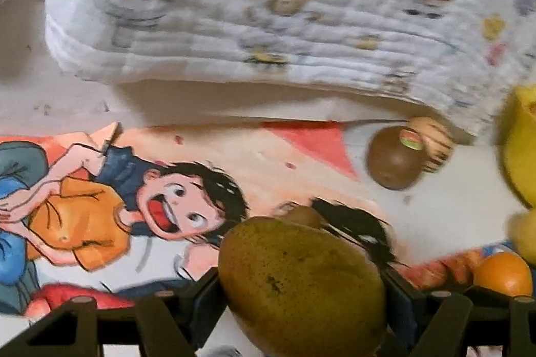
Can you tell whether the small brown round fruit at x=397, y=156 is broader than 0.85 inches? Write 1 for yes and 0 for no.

1

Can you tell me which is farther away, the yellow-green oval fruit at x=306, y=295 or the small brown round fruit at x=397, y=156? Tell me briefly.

The small brown round fruit, I'd say.

